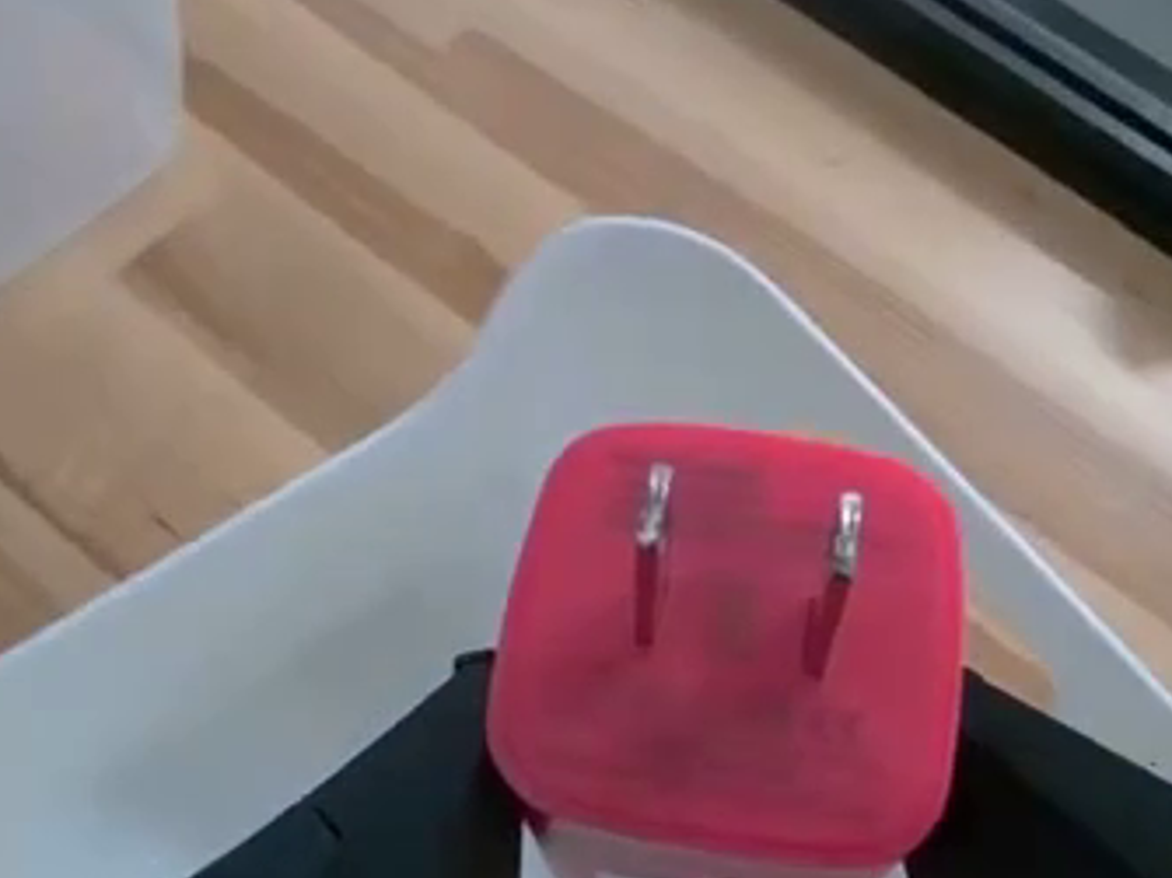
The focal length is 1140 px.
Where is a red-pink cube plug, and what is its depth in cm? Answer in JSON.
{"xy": [729, 659], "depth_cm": 7.7}
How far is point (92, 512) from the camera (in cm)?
21.3
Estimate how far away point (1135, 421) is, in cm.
26.4
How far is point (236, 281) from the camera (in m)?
0.24
